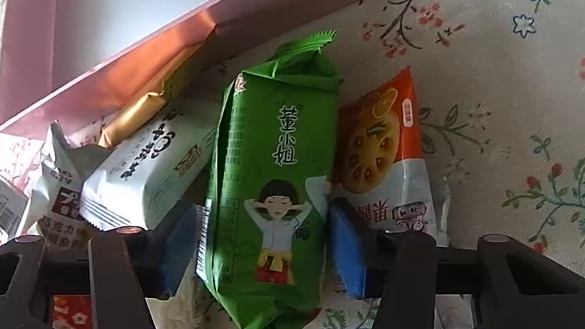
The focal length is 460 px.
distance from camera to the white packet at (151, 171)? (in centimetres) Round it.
Estimated at 18 centimetres.
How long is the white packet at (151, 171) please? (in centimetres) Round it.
Somewhere around 8 centimetres.
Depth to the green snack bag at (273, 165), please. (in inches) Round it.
It's roughly 6 inches from the lens.
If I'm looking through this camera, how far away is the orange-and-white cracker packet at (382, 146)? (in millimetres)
Looks like 160 millimetres.
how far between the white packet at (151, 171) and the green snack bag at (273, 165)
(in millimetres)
Roughly 59 millimetres.
